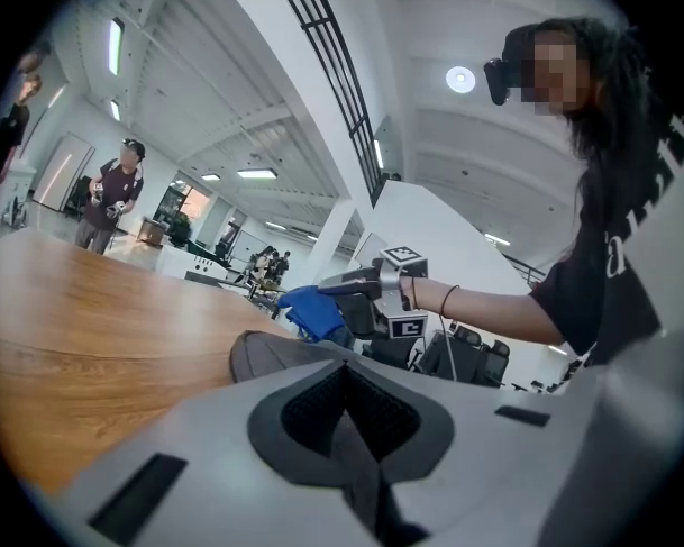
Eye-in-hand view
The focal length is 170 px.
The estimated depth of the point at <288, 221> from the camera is 543 centimetres.
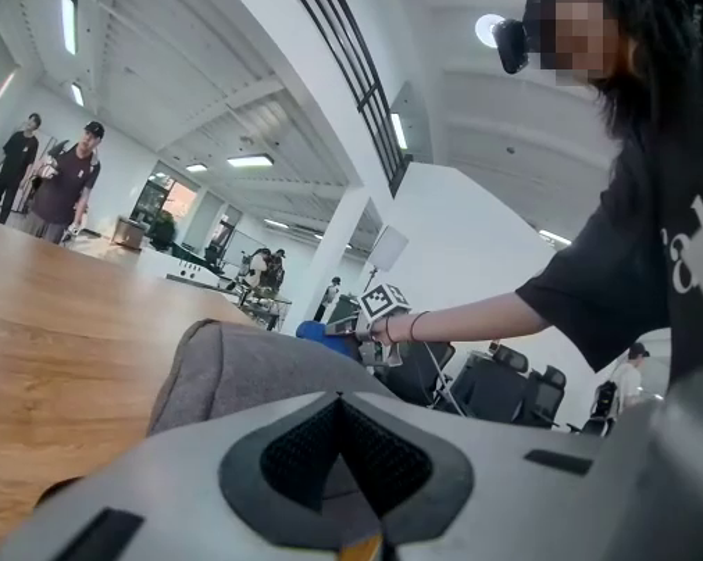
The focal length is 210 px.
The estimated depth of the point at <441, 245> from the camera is 294 centimetres.
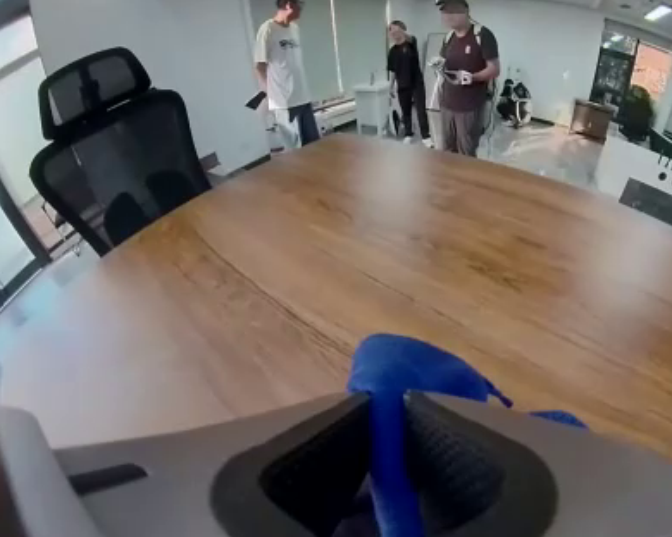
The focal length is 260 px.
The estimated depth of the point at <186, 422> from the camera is 22 centimetres.
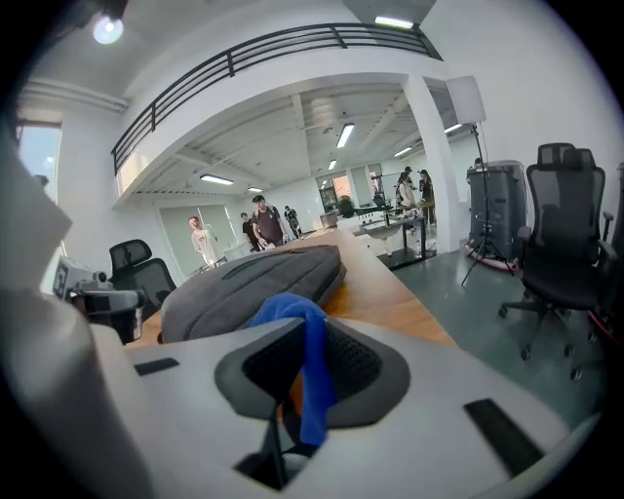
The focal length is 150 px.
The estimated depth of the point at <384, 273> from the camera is 38 centimetres.
